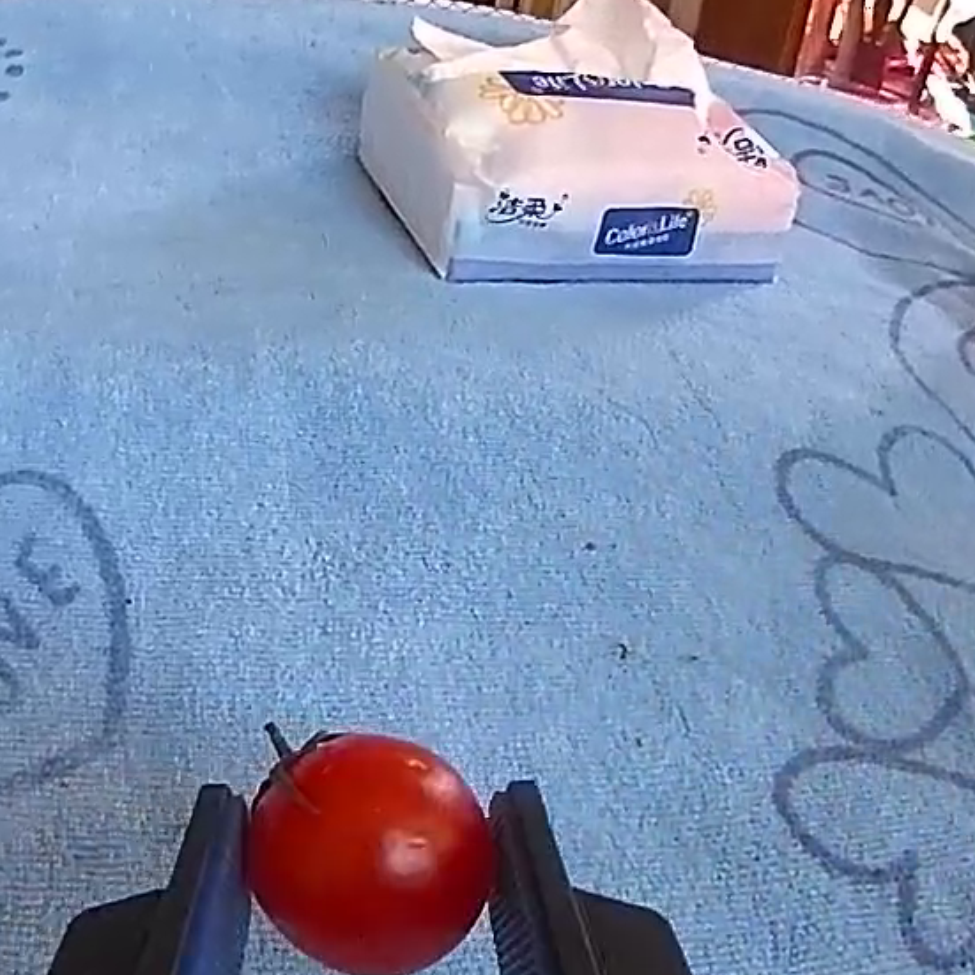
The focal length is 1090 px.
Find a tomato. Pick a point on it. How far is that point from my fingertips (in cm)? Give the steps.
Where the fingertips would meet: at (365, 820), depth ~ 13.1 cm
Tomato: at (374, 852), depth ~ 10.7 cm
Ahead = object depth - fingertip depth = 10.7 - 13.1 = -2.4 cm
Right of the fingertips ~ 0.1 cm
Down from the fingertips ~ -0.3 cm
Distance = sqrt(ahead**2 + right**2 + down**2) = sqrt((-2.4)**2 + 0.1**2 + (-0.3)**2) = 2.4 cm
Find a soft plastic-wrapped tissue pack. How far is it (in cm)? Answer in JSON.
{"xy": [579, 149], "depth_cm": 30.1}
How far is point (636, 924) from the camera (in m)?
0.091
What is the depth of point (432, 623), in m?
0.209
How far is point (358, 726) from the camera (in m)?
0.188
